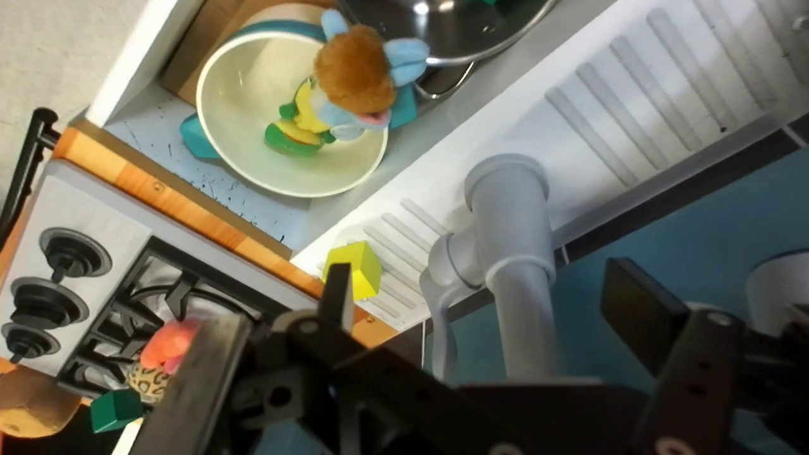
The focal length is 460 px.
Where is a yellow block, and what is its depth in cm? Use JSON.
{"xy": [355, 253], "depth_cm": 32.0}
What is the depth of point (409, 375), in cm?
9.2
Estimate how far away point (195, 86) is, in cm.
34.6
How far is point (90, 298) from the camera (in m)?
0.373
